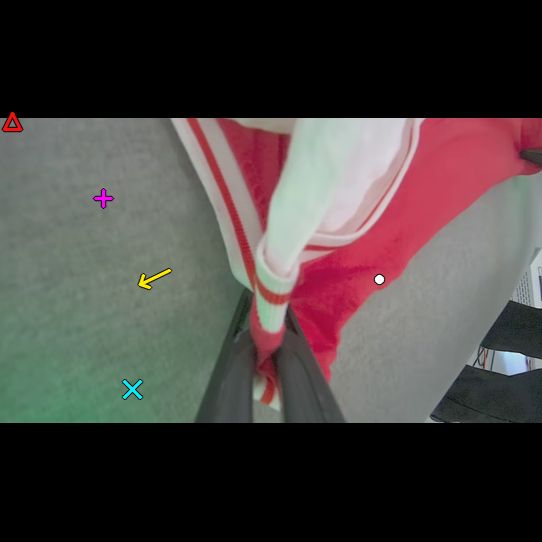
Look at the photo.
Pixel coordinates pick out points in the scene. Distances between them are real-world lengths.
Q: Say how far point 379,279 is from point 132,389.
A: 133 mm
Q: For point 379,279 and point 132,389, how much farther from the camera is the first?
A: 60 mm
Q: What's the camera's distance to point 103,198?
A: 91 mm
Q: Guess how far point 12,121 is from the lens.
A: 77 mm
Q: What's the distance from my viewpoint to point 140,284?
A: 99 mm
